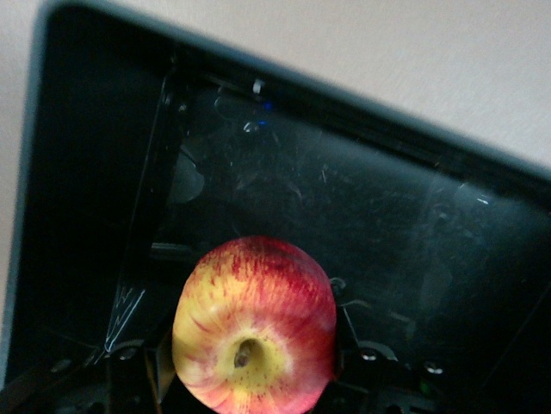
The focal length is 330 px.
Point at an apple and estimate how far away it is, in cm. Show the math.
Pixel: (254, 331)
Edges: (173, 325), (336, 325)
Size in pixels = 336 − 173 = 163 px
True size ≈ 6.3 cm
Depth = focal length × true size / size in pixels = 330 × 6.3 / 163 = 12.8 cm
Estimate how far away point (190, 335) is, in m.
0.122
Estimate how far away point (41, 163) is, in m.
0.124
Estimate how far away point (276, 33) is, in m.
0.194
